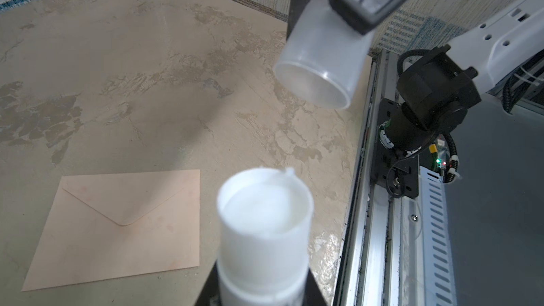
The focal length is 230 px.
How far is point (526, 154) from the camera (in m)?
0.44
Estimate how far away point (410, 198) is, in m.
0.34
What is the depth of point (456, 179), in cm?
38.1
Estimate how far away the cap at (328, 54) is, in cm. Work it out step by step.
Actual size ≈ 2.5 cm
Edge pixels: (290, 35), (361, 72)
Size in the image = √((361 − 290)² + (72 − 35)²) = 80 px
Distance = focal length × actual size / size in the image = 230 × 2.5 / 80 = 7.2 cm
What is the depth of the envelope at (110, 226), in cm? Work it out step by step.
Actual size ≈ 11.4 cm
Edge pixels: (107, 174), (113, 278)
Size in the image = √((113 − 107)² + (278 − 174)²) = 104 px
Distance = focal length × actual size / size in the image = 230 × 11.4 / 104 = 25.2 cm
